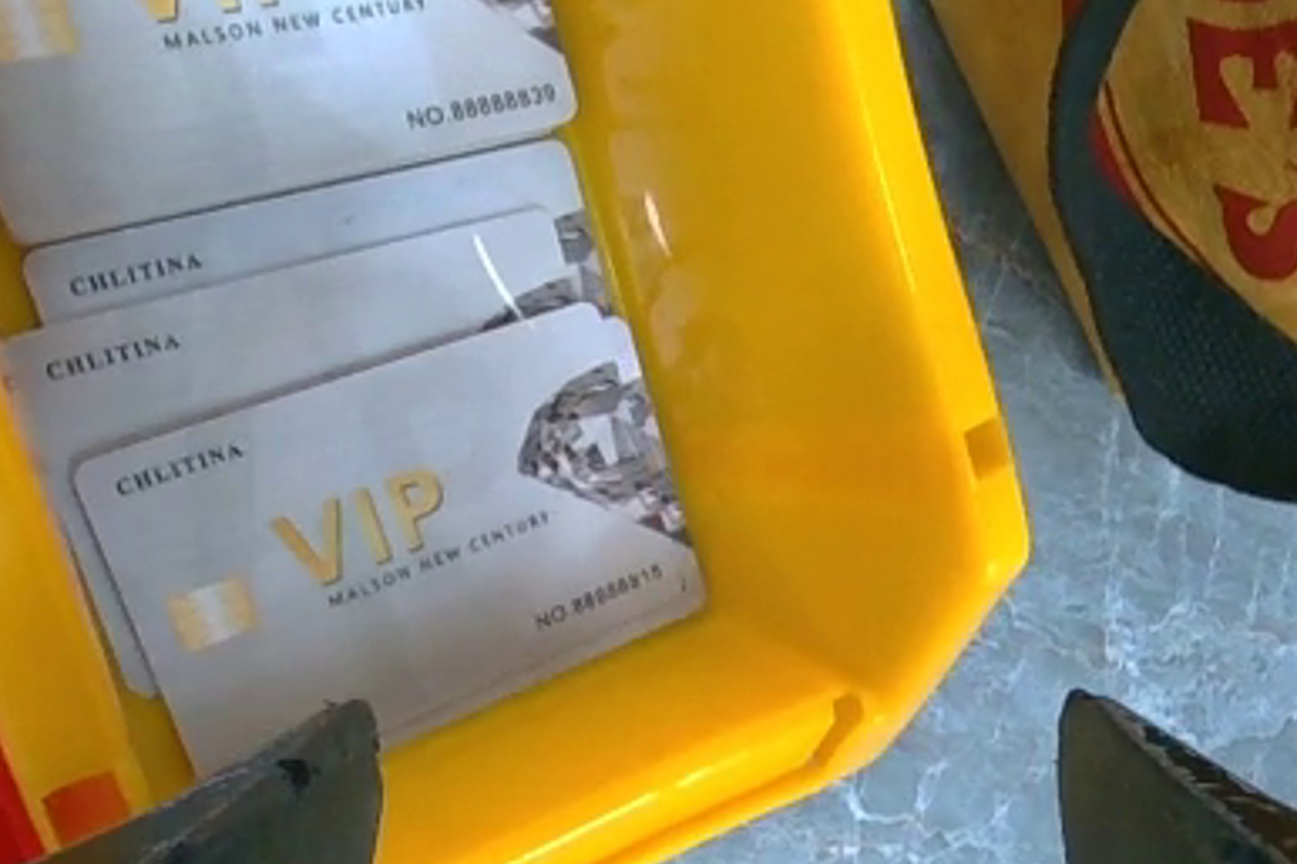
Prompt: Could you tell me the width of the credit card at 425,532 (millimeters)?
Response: about 57 mm

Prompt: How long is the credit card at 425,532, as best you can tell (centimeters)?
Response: about 8.7 cm

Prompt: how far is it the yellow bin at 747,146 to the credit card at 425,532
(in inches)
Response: about 3.1 in

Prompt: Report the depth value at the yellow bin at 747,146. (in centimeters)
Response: about 18.5 cm

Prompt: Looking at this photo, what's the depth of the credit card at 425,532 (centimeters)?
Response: about 20.9 cm

